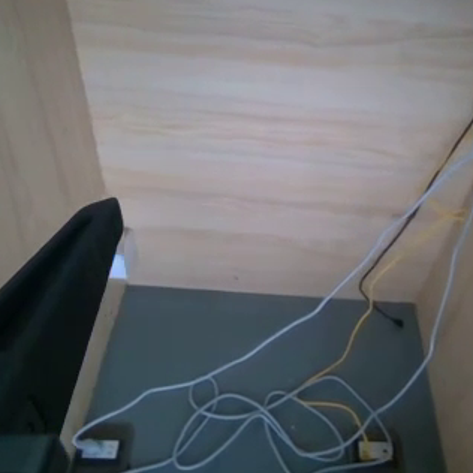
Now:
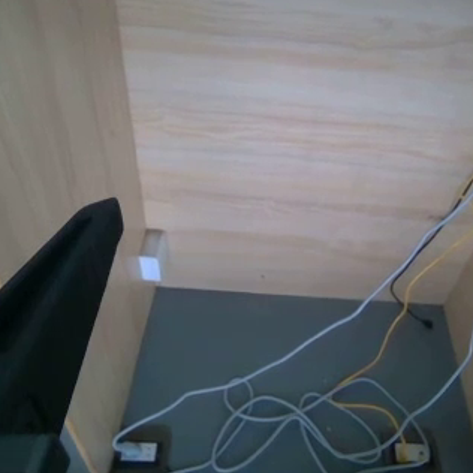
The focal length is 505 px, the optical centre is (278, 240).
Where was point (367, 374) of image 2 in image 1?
[334, 372]
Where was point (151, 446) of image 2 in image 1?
[113, 444]
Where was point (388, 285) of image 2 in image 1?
[354, 283]
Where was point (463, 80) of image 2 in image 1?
[418, 77]
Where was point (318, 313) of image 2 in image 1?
[281, 310]
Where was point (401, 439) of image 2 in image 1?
[364, 437]
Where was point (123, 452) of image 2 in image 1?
[84, 450]
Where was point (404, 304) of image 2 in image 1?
[370, 302]
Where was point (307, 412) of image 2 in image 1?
[271, 410]
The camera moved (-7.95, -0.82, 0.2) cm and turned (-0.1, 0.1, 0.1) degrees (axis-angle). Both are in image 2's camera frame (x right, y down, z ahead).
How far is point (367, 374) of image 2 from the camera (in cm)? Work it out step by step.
Same point in image 1: (334, 372)
Lens distortion: small
Without the rotation = (334, 372) rotated by (0.1, -0.1, -0.1) degrees = (333, 371)
Shift in x = 333 − 367 = -34 px
Pixels from centre = 333 − 278 = 55 px
Depth = (focal length × move right − pixels from centre × move ahead) ÷ shift = (505 × (-7.95) − 55 × 0.2) ÷ (-34) = (-4014.75 − 11) ÷ (-34) = -4025.75 ÷ (-34) = 118.4 cm
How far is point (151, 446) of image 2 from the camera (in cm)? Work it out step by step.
Same point in image 1: (113, 444)
Lens distortion: small
Without the rotation = (113, 444) rotated by (0.1, -0.1, -0.1) degrees = (112, 443)
Shift in x = 112 − 151 = -39 px
Pixels from centre = 112 − 278 = -166 px
Depth = (focal length × move right − pixels from centre × move ahead) ÷ shift = (505 × (-7.95) − (-166) × 0.2) ÷ (-39) = (-4014.75 − (-33.2)) ÷ (-39) = -3981.55 ÷ (-39) = 102.1 cm
